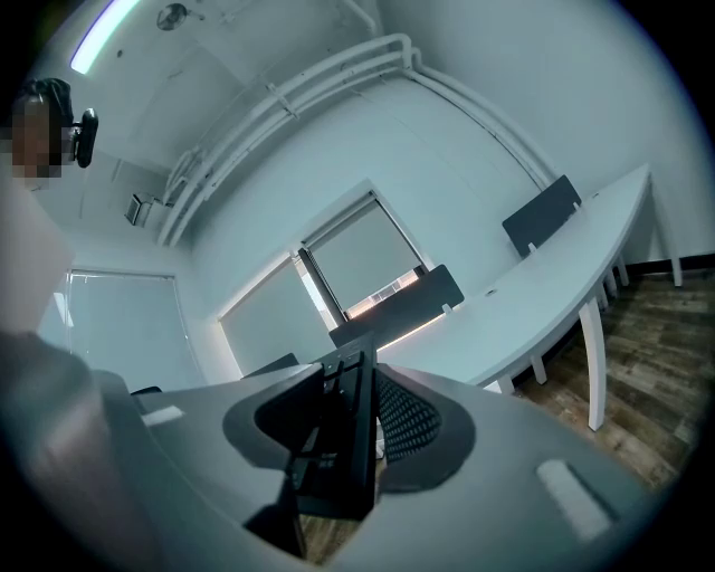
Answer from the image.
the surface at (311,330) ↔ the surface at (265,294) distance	39.3 cm
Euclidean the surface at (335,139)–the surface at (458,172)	77.4 cm
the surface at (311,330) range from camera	98.8 cm
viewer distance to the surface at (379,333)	72.7 cm
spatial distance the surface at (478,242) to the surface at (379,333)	67.9 cm
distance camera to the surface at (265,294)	103.8 cm
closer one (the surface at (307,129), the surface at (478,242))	the surface at (478,242)
